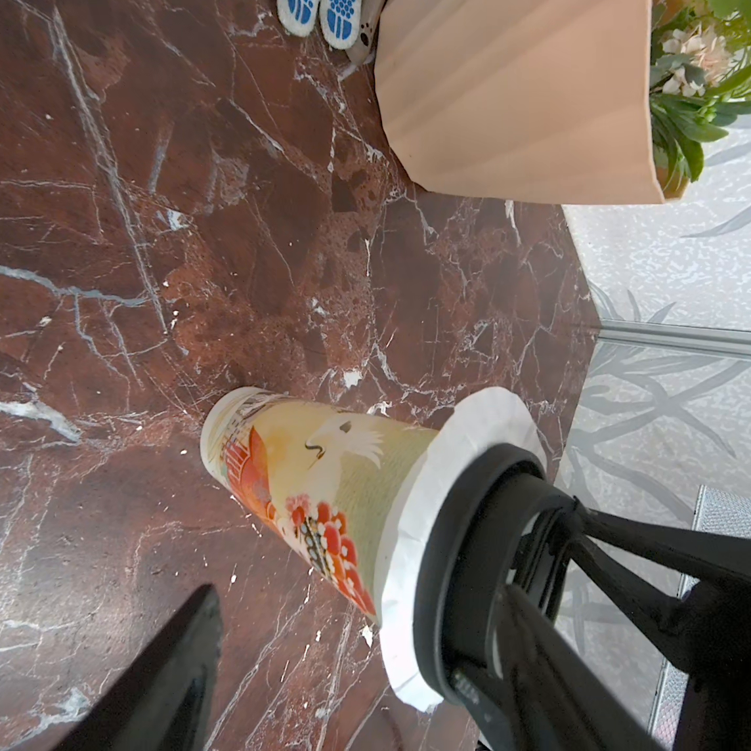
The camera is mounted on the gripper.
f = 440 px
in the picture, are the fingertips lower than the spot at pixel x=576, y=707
No.

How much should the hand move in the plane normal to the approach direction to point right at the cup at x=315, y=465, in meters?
Move 0.02 meters to the left and 0.04 meters down.

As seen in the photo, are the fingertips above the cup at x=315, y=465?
No.

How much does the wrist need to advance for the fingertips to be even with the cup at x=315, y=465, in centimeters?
9 centimeters along the approach axis.

